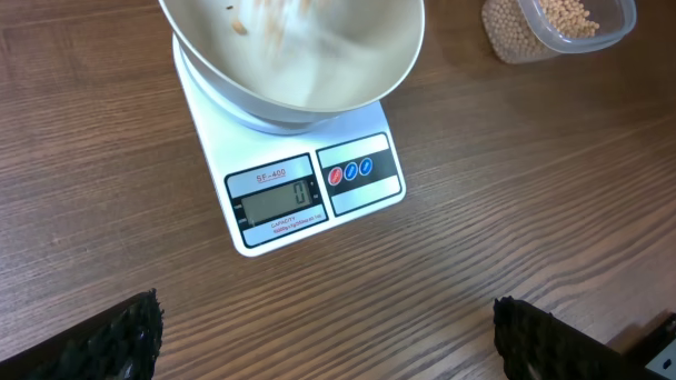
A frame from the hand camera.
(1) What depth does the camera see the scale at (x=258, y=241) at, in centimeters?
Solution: 26.2
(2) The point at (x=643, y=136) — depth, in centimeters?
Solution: 47.8
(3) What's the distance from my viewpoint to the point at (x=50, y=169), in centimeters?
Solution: 23.7
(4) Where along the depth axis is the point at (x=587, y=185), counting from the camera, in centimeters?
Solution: 42.1
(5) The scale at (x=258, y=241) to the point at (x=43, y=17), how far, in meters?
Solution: 0.219
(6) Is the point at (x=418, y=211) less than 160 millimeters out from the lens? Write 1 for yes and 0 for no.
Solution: 0
